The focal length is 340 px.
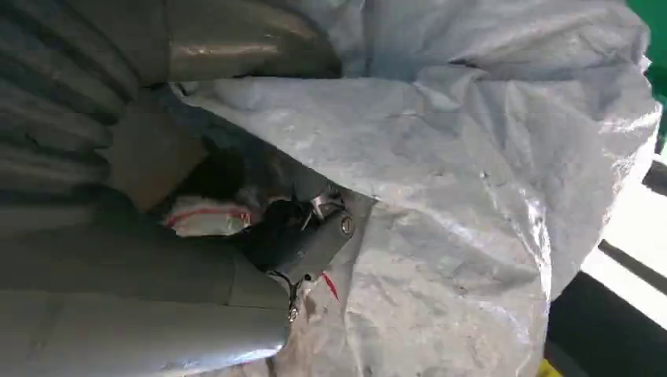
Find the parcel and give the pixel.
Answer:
(471,196)

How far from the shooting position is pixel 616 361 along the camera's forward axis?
7.69 inches
